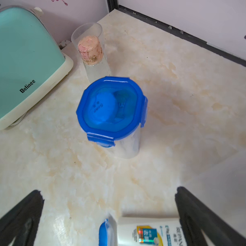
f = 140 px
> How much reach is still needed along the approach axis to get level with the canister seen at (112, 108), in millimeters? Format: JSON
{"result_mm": 93}
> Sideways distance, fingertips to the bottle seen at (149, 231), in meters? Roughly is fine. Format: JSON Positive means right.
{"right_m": 0.06}
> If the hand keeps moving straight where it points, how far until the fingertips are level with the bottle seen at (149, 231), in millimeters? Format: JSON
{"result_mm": 51}
